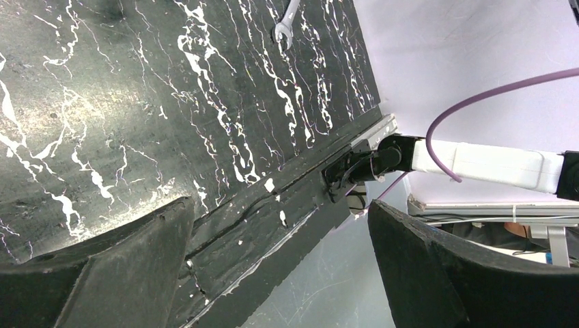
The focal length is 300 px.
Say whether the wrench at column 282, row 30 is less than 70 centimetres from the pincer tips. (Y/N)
Y
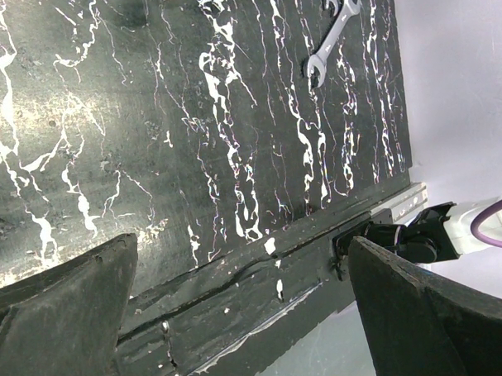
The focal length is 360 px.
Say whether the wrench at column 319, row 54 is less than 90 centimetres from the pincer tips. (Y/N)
Y
